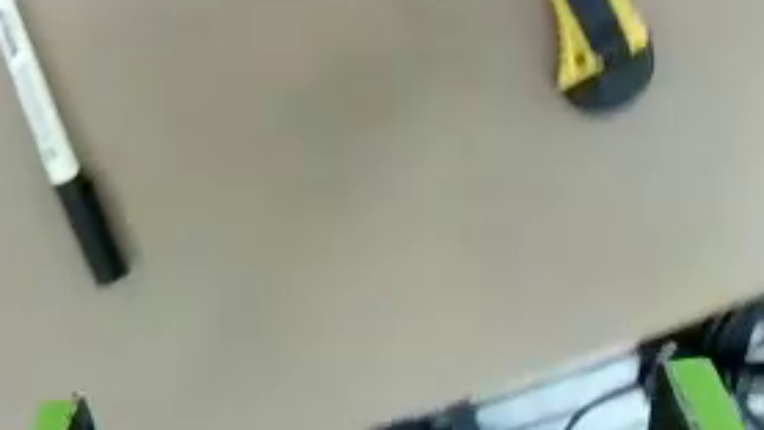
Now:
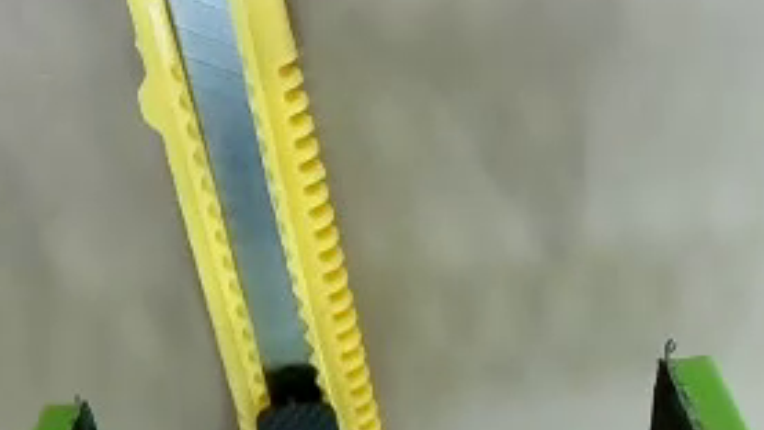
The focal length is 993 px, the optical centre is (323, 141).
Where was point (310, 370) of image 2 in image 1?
out of view
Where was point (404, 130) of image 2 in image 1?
out of view
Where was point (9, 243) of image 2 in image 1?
out of view
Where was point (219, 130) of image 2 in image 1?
out of view
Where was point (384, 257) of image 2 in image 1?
out of view
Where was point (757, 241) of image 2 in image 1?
out of view
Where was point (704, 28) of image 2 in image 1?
out of view
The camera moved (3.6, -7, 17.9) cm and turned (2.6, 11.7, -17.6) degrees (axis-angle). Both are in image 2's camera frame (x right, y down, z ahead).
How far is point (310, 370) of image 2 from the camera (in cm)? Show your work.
Match in image 1: out of view, so can't triangulate
Depth ≈ 17.3 cm
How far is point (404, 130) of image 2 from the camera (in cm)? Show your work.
Match in image 1: out of view, so can't triangulate
Depth ≈ 16.5 cm
